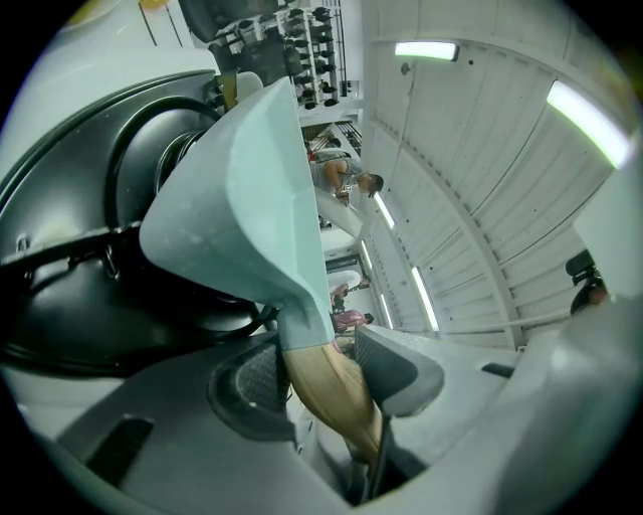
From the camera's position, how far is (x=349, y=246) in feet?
15.13

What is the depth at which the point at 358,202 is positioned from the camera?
4.45 metres

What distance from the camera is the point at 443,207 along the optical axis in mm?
1894

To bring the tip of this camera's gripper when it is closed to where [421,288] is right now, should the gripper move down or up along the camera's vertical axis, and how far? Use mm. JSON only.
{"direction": "down", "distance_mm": 533}

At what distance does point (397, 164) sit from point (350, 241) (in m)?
2.51

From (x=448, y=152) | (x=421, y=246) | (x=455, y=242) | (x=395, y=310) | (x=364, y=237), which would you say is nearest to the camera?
(x=448, y=152)

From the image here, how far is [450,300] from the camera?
209.5cm

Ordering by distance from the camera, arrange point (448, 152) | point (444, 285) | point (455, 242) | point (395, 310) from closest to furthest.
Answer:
point (448, 152), point (455, 242), point (444, 285), point (395, 310)

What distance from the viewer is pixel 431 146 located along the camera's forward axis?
5.550 ft

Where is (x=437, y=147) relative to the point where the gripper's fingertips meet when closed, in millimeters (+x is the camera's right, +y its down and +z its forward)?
(1630, -1607, 1488)

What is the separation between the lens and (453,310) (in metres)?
2.03

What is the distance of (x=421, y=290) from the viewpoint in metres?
2.41

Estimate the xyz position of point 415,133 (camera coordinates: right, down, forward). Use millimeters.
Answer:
(1518, -2018, 1875)

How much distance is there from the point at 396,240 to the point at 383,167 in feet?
5.97

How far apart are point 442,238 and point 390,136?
2.14 m

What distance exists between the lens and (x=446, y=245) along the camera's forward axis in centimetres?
203.4

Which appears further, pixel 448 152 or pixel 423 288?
pixel 423 288

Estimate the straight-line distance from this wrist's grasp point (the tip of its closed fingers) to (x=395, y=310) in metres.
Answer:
4.80

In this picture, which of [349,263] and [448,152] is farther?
[349,263]

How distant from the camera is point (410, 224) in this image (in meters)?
2.91

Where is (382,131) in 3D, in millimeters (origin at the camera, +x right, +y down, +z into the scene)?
(1204, -2544, 2486)

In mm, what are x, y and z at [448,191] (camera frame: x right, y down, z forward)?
(1709, -871, 1639)

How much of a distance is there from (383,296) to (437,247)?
8.132 ft

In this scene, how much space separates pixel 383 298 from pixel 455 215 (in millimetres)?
3290

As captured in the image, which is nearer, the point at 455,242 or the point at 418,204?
the point at 455,242

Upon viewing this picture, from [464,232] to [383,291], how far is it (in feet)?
10.50
